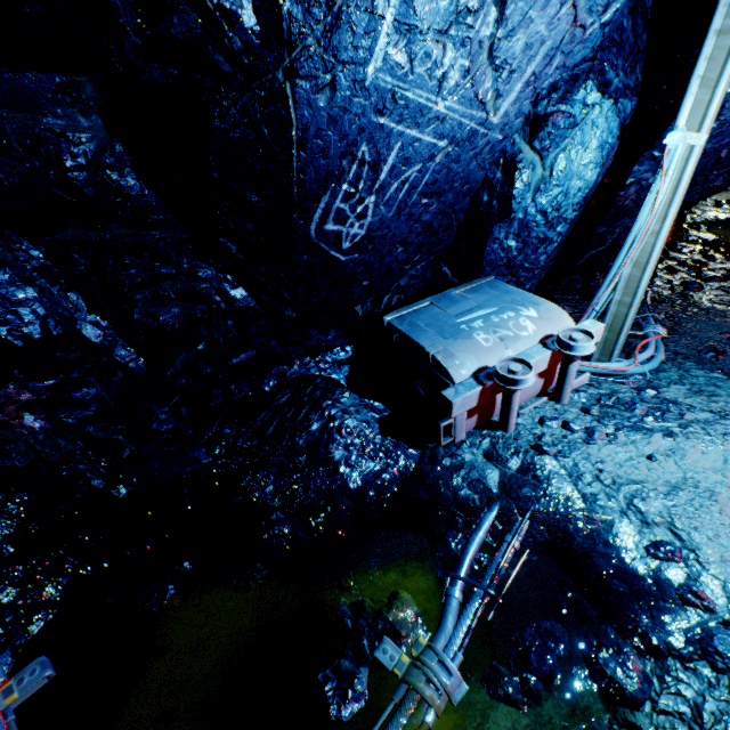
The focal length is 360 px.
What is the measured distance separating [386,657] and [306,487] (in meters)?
1.10

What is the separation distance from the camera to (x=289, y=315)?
3.81m

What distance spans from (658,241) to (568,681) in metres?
3.14

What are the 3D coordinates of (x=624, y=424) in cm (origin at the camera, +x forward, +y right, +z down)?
(288, 205, 47)

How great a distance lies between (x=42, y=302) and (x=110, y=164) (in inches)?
45.8

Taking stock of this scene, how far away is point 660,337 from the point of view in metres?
4.07

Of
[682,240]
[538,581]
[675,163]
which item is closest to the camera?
[538,581]

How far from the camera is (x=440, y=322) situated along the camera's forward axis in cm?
324

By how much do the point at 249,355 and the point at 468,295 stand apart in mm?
2172

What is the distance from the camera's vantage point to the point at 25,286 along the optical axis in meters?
2.71

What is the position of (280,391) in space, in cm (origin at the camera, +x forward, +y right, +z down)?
(305, -71, 22)

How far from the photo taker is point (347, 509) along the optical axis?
2.41 metres

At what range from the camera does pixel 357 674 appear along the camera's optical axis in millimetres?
1691

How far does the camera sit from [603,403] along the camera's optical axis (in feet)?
10.3

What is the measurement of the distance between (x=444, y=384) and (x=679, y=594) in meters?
1.72

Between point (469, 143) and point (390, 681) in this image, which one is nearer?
point (390, 681)

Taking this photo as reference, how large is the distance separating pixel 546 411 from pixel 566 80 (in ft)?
8.47

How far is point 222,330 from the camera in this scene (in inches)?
138

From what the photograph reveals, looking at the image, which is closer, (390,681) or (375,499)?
(390,681)

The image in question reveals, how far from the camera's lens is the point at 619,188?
3.69 meters

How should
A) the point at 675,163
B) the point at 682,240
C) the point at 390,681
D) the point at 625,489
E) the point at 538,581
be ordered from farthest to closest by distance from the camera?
the point at 682,240 > the point at 675,163 > the point at 625,489 > the point at 538,581 > the point at 390,681

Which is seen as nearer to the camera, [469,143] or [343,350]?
[469,143]

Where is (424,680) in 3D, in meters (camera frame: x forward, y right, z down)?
(1.61, 0.26, 1.39)
